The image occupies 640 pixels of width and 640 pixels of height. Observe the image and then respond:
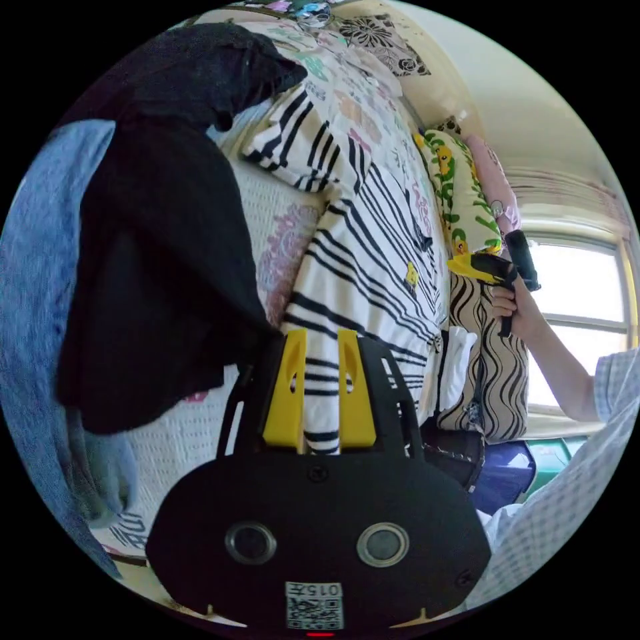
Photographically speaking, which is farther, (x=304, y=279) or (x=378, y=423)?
(x=304, y=279)

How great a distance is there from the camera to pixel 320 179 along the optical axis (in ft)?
0.703

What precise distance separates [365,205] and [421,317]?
37.4cm

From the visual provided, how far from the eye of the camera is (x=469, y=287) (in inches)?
39.79

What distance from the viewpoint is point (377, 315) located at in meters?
0.333

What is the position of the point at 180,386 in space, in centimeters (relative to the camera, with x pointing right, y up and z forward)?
(-10.6, -4.4, 11.0)

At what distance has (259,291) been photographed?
18.0 cm

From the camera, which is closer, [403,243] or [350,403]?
[350,403]

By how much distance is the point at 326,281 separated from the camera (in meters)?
0.242

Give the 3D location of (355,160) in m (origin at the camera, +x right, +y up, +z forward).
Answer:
(0.060, 0.308, 0.259)

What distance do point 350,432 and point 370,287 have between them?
0.284 meters

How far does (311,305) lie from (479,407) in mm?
1359

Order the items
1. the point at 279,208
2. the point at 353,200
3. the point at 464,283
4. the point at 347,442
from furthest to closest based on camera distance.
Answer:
the point at 464,283
the point at 353,200
the point at 279,208
the point at 347,442

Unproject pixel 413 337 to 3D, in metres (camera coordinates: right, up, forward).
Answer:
(0.247, -0.027, 0.477)

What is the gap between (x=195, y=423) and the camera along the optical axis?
0.454 ft

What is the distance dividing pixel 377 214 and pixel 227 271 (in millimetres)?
339

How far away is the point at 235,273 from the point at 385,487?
0.130 metres

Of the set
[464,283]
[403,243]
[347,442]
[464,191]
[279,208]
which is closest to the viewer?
[347,442]

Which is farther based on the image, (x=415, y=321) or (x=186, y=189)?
(x=415, y=321)

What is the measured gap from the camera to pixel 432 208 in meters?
0.720

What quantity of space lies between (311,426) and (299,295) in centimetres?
17.8

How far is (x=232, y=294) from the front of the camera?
11.0 centimetres

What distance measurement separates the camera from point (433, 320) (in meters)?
0.633
